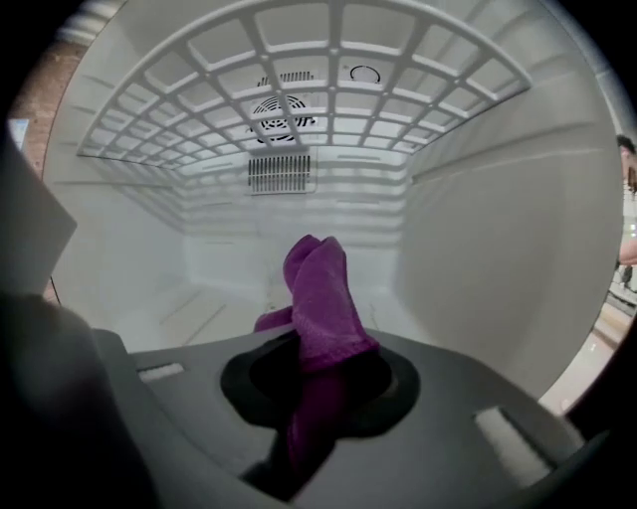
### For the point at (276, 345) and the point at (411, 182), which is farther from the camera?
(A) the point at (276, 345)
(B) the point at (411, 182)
(B) the point at (411, 182)

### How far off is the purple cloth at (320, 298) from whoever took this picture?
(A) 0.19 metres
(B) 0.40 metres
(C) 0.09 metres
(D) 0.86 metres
(C) 0.09 metres

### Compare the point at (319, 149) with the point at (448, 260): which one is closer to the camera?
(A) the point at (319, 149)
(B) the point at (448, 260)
(B) the point at (448, 260)

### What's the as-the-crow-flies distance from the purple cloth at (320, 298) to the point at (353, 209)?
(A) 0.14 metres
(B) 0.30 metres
(A) 0.14 metres

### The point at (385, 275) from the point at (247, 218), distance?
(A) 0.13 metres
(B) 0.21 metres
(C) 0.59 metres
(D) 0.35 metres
(B) 0.21 metres

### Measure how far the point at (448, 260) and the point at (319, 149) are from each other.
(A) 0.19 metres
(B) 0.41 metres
(A) 0.19 metres

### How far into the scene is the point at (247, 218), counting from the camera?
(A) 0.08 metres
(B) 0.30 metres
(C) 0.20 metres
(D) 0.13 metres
(C) 0.20 metres

